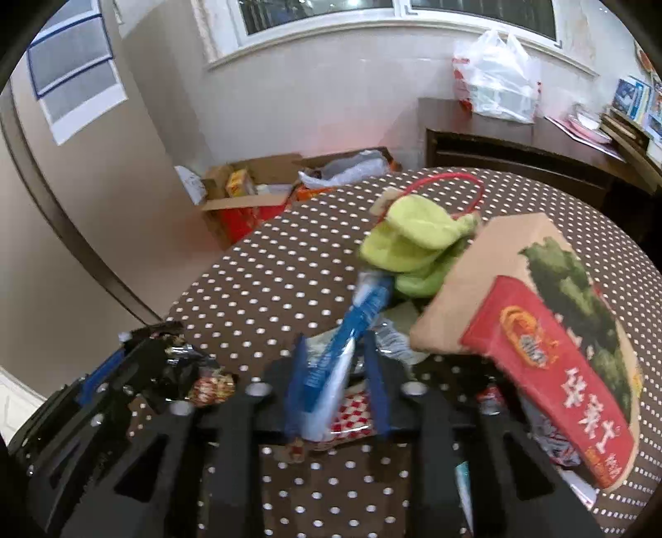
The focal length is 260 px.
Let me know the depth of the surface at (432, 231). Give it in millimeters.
124 millimeters

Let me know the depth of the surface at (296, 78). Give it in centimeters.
73.9 centimeters

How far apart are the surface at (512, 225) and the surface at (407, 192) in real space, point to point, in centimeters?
6.1 centimeters

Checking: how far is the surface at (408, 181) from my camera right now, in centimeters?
22.9 centimeters

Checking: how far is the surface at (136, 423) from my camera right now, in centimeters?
11.6 centimeters

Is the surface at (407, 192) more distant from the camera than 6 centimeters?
yes

